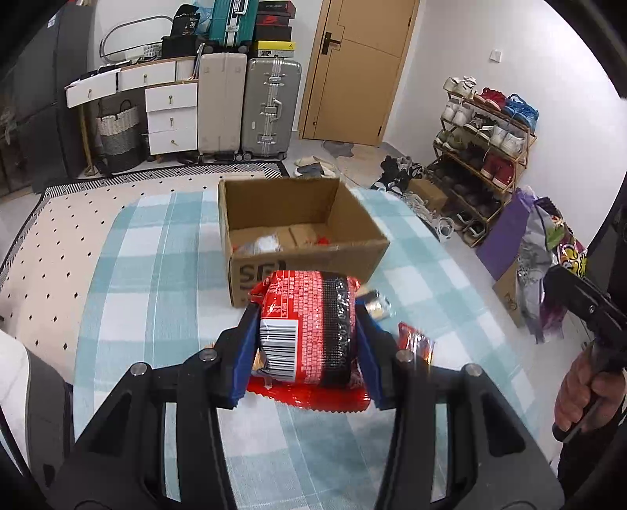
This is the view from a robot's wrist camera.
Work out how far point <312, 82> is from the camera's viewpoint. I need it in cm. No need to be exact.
183
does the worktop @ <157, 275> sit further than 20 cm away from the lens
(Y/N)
Y.
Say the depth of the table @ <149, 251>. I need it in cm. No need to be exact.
35
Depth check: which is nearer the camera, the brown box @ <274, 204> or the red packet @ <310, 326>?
red packet
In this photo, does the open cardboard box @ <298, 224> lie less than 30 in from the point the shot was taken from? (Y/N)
Y.
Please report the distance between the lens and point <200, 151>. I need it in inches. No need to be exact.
59
